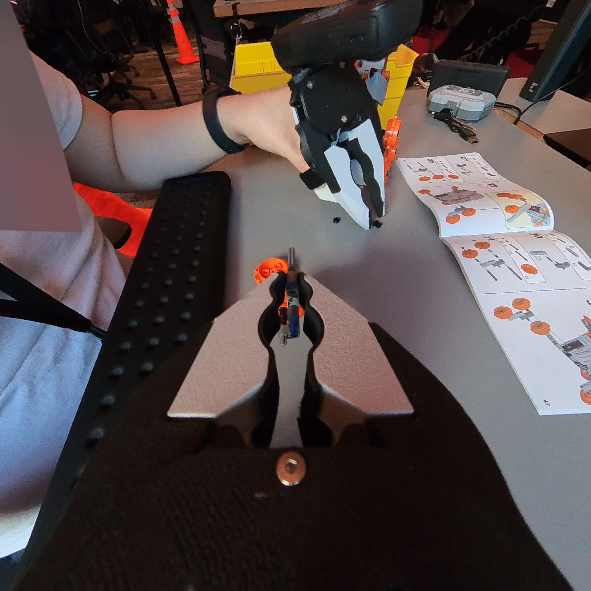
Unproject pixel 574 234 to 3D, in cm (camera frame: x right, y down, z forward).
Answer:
(30.9, -6.7, 27.5)

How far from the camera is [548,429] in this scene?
170mm

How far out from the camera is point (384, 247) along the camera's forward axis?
0.282 meters

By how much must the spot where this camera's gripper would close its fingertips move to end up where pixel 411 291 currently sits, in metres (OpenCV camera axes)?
(0.116, 0.009, 0.091)

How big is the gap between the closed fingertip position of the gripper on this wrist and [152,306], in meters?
0.151

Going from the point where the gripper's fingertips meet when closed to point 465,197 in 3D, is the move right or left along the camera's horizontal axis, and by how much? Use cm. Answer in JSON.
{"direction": "right", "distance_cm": 21.3}

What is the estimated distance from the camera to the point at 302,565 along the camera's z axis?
1.53 inches

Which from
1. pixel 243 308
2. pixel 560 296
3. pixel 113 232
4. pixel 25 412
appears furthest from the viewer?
pixel 113 232

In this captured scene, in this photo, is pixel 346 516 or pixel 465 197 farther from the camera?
pixel 465 197

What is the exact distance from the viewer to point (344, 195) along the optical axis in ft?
0.858

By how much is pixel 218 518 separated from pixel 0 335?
260 mm

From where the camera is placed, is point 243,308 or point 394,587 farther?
point 243,308

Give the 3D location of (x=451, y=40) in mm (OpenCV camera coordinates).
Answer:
(1527, -2500, 2433)

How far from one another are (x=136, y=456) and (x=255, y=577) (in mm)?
35

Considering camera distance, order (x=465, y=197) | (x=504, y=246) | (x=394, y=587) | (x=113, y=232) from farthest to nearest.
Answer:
(x=113, y=232) → (x=465, y=197) → (x=504, y=246) → (x=394, y=587)

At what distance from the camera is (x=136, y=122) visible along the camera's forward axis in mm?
328

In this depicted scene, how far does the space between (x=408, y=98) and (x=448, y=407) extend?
2.284ft

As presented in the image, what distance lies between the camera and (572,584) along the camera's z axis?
12.9 centimetres

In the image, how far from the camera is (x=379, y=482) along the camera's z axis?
0.048 meters

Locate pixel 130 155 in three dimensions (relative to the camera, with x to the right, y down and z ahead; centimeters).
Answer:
(-22.4, -19.0, 33.7)

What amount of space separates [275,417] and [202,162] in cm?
33.3

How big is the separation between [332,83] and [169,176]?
25.5cm

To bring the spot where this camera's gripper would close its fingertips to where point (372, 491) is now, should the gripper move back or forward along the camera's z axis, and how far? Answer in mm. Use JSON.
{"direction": "back", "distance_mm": 106}

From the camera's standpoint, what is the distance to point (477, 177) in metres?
0.348

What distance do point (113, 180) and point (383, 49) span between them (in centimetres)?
37.6

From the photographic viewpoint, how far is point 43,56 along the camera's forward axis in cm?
209.9
